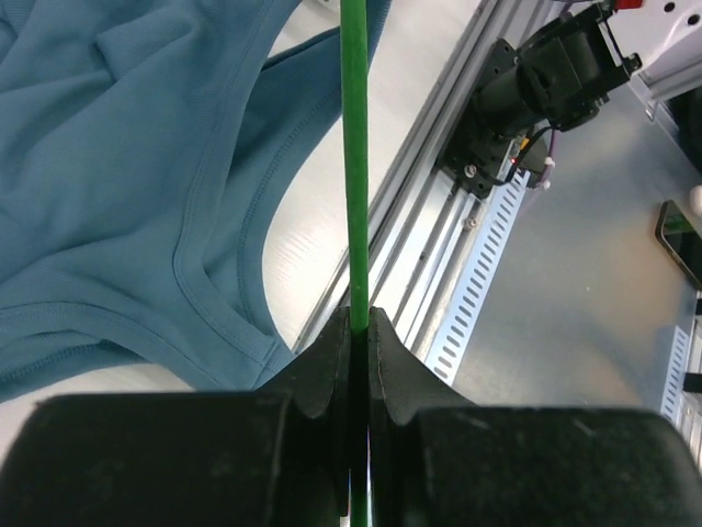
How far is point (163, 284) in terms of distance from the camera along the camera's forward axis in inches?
10.92

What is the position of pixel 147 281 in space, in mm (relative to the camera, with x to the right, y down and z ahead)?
(-131, 11, 267)

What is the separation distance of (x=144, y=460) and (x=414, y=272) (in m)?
0.38

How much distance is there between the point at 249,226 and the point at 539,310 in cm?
33.3

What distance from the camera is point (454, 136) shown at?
44.0cm

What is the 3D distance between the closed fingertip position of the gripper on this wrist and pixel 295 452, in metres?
0.11

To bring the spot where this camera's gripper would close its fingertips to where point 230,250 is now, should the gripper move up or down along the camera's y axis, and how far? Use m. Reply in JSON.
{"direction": "up", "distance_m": 0.029}

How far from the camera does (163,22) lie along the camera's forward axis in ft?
0.92

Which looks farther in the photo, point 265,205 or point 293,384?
point 265,205

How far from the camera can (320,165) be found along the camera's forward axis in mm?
369

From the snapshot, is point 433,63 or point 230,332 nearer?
point 230,332

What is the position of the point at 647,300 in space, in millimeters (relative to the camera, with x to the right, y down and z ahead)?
(404, 50, 588)

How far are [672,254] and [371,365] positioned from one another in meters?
0.71

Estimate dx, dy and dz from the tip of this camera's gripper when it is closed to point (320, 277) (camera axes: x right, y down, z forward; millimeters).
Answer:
(-31, -8, 207)

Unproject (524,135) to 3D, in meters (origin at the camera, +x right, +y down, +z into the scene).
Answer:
(0.192, -0.147, 0.488)

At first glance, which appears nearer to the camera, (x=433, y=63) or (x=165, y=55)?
(x=165, y=55)

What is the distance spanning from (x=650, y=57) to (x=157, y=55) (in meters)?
0.36

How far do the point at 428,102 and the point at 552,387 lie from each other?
336 mm

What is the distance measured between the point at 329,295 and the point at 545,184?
12.19 inches

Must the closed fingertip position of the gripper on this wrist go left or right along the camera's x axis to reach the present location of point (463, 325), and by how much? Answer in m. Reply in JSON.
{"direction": "right", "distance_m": 0.104}

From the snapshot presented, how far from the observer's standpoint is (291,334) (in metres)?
0.34

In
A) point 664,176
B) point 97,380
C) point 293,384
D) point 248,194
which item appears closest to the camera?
point 293,384

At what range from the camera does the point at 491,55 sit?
0.48m

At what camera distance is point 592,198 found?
0.56 meters

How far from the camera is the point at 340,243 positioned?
0.37 m

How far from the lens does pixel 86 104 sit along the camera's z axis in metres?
0.26

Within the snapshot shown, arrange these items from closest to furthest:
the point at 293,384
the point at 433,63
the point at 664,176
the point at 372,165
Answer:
the point at 293,384
the point at 372,165
the point at 433,63
the point at 664,176
